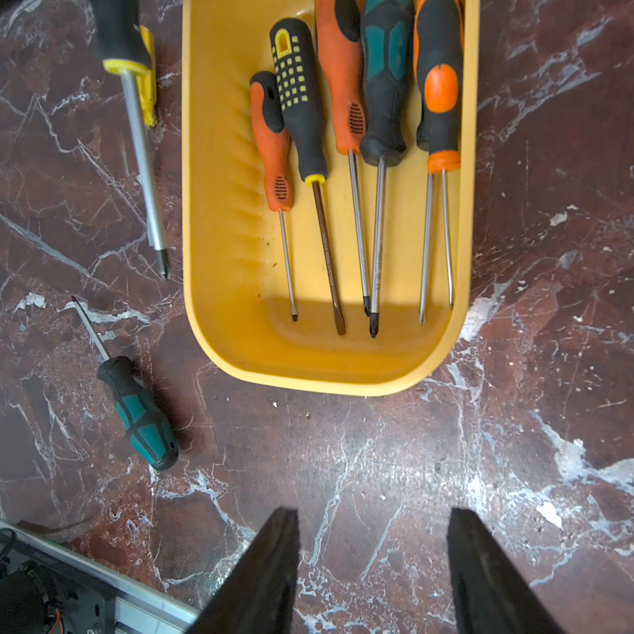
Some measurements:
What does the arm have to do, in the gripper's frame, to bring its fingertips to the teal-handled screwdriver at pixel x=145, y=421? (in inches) 7.2 in left / 4.3 in down / 6.2 in forward
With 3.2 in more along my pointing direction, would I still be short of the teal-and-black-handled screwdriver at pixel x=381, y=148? yes
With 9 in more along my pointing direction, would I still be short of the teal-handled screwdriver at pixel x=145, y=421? no
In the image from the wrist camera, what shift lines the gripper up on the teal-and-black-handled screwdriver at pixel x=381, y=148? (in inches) 0.2 in right / 3.1 in up
